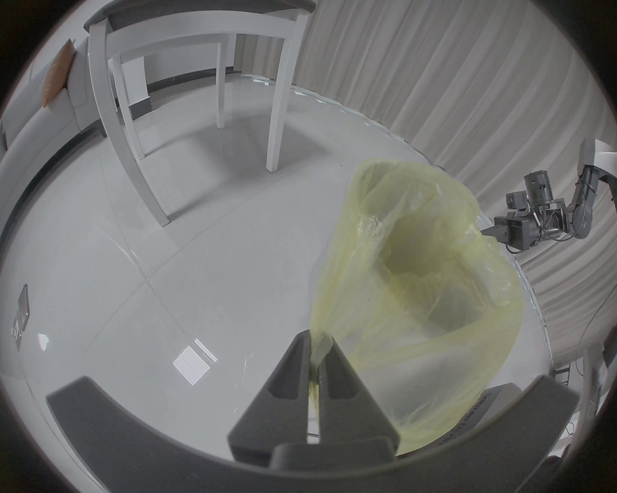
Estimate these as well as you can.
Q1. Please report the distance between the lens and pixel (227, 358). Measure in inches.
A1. 9.3

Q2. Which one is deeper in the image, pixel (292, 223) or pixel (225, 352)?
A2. pixel (292, 223)

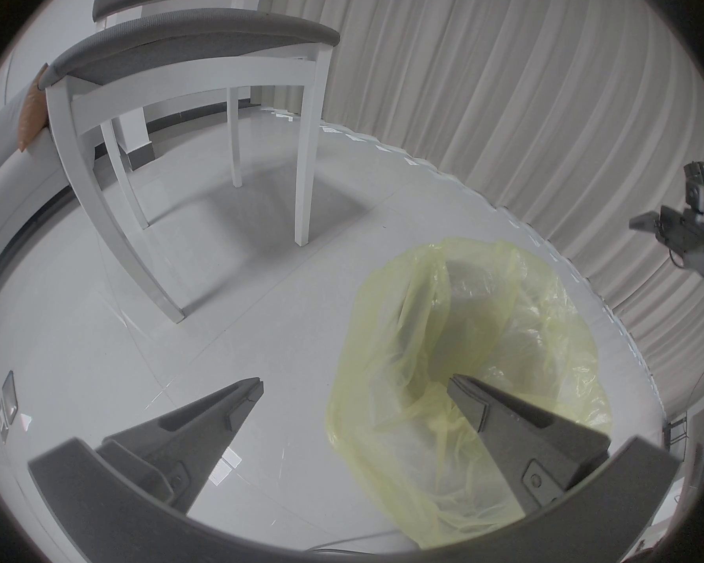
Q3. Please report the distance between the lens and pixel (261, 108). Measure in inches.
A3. 57.9

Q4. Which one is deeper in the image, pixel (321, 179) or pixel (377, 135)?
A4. pixel (377, 135)

